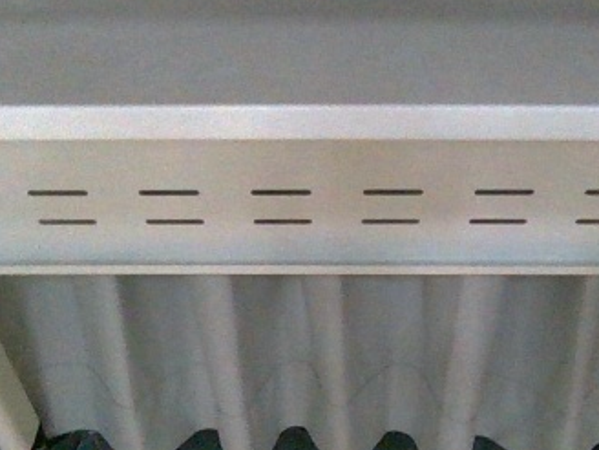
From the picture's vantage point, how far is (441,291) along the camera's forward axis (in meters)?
0.67

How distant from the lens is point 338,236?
56.3 centimetres

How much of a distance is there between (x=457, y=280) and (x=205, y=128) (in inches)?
12.79

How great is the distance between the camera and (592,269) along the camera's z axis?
55.7cm

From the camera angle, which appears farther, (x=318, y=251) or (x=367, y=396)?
(x=367, y=396)

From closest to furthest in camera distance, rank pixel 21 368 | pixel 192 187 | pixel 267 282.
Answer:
pixel 192 187 < pixel 267 282 < pixel 21 368

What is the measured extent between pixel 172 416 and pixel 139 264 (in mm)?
300

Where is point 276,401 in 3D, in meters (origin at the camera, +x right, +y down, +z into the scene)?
(-0.023, 0.179, 0.728)

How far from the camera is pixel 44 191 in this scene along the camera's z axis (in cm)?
51.4

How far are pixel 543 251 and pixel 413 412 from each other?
0.839 feet

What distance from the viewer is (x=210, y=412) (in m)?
0.80

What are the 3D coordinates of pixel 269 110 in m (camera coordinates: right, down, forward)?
(-0.016, -0.061, 0.403)

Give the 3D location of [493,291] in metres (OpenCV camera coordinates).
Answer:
(0.170, 0.059, 0.631)

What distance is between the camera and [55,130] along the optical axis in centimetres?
42.4

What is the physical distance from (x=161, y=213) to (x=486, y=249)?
247 mm

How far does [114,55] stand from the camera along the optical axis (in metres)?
0.45

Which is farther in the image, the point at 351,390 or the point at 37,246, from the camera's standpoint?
the point at 351,390

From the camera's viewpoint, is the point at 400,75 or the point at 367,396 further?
the point at 367,396

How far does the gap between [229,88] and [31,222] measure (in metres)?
0.22

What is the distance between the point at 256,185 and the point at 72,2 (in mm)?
196

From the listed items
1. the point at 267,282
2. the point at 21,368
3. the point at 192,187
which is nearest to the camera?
the point at 192,187

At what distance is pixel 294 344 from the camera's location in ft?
2.30

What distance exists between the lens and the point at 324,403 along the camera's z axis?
715 millimetres
